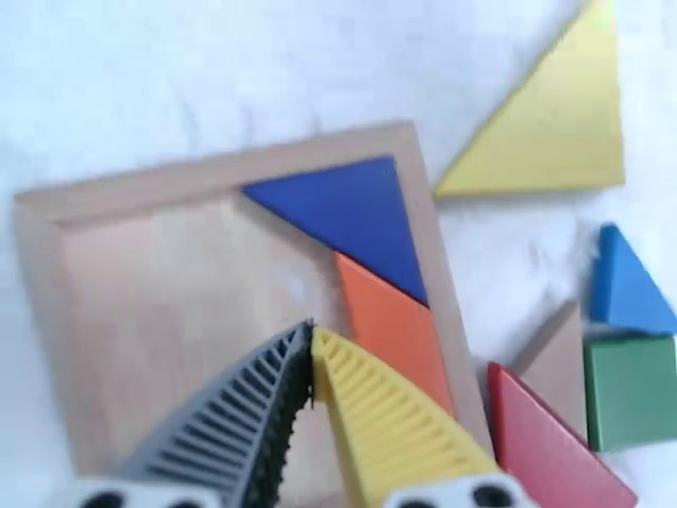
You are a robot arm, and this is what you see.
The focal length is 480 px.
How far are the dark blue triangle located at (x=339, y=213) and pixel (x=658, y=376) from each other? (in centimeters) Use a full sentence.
From the dark blue triangle located at (x=339, y=213) to pixel (x=658, y=376) it is 11.6 centimeters.

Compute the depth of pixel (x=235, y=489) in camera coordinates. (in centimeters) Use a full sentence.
The distance between the lens and pixel (x=235, y=489) is 7.6 centimeters.

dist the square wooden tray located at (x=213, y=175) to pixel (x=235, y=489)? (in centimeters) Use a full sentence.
Taking depth into account, the square wooden tray located at (x=213, y=175) and pixel (x=235, y=489) are 8.3 centimeters apart.

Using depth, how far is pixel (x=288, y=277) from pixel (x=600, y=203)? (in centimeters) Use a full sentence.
The distance separating pixel (x=288, y=277) and pixel (x=600, y=203) is roughly 10.2 centimeters.

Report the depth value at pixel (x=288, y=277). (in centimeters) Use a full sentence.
Measured from the camera, pixel (x=288, y=277) is 14.1 centimeters away.

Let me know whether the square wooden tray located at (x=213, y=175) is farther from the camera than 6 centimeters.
Yes

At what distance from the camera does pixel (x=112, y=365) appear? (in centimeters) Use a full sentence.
The picture puts pixel (x=112, y=365) at a depth of 13.5 centimeters.

